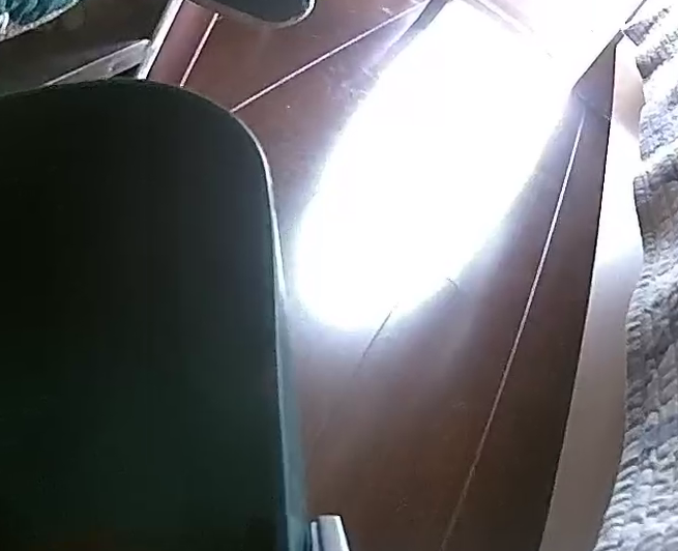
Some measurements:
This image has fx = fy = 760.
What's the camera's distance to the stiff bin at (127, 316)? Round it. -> Around 22 cm
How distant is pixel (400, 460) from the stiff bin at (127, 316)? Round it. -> Around 48 cm
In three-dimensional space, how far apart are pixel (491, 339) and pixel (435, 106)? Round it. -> Around 50 cm
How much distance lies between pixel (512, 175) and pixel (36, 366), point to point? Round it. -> Around 106 cm
